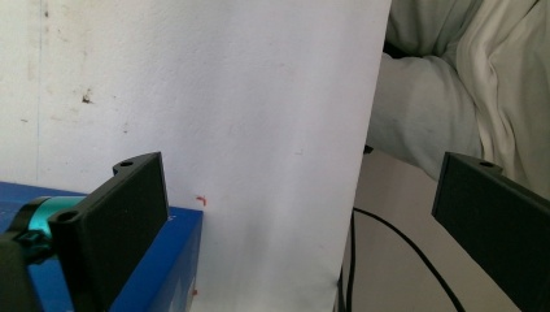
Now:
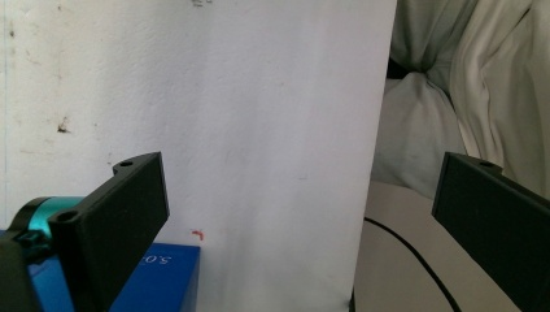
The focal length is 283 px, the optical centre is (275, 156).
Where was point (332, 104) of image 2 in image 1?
[330, 84]
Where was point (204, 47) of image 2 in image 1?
[211, 28]
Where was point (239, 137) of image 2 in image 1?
[241, 112]
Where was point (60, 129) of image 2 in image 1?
[84, 99]
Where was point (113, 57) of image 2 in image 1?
[131, 36]
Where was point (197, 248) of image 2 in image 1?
[200, 212]
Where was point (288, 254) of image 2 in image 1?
[284, 224]
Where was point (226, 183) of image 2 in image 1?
[228, 155]
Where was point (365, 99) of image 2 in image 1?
[362, 80]
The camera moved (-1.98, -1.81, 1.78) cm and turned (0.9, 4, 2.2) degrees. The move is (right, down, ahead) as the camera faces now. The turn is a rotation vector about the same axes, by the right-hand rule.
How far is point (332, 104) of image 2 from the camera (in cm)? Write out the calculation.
Same point in image 1: (330, 84)
Lens distortion: small
With the camera's turn undone = (330, 84) rotated by (-0.9, -4, -2.2) degrees = (307, 88)
Disparity in x = 307 - 332 = -25 px
Pixels from centre = 307 - 275 = 32 px
Depth = (focal length * move right - pixels from centre * move ahead) / disparity = (283 * (-1.98) - 32 * 1.78) / (-25) = (-560.34 - 56.96) / (-25) = -617.3 / (-25) = 24.7 cm
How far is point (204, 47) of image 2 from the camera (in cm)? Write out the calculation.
Same point in image 1: (211, 28)
Lens distortion: small
With the camera's turn undone = (211, 28) rotated by (-0.9, -4, -2.2) degrees = (186, 34)
Disparity in x = 186 - 204 = -18 px
Pixels from centre = 186 - 275 = -89 px
Depth = (focal length * move right - pixels from centre * move ahead) / disparity = (283 * (-1.98) - (-89) * 1.78) / (-18) = (-560.34 - (-158.42)) / (-18) = -401.92 / (-18) = 22.3 cm
